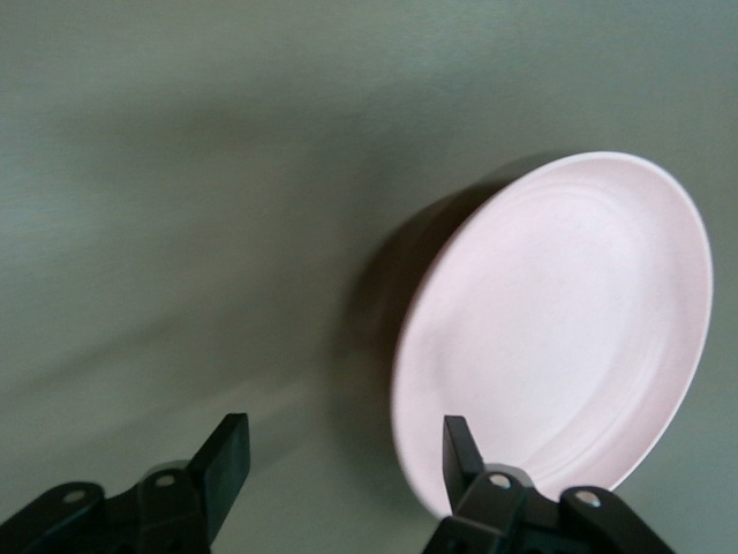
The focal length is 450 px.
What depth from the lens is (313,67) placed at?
0.552 feet

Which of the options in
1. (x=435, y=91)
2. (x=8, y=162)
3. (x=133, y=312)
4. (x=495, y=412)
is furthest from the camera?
(x=495, y=412)

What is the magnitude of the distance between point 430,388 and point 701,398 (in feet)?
0.764

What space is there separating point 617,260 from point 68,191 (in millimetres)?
257

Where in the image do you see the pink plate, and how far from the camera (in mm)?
[565, 335], 243 mm

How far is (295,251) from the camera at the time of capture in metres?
0.181

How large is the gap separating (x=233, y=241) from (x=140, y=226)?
32 mm

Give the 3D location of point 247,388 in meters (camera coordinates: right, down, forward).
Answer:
(-0.052, 0.044, 0.186)

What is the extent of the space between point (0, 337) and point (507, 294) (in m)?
0.206

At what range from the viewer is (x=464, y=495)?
113 mm

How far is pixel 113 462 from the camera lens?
17.2cm

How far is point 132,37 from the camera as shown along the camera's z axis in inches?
5.70

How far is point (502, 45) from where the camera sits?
19.6 cm

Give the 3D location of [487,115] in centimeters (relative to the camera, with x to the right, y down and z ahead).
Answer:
(5.2, -7.5, 20.1)

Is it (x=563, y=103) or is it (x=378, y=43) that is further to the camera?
(x=563, y=103)

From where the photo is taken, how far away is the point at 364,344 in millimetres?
203

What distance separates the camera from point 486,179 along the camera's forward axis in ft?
0.682

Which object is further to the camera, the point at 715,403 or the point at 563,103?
the point at 715,403
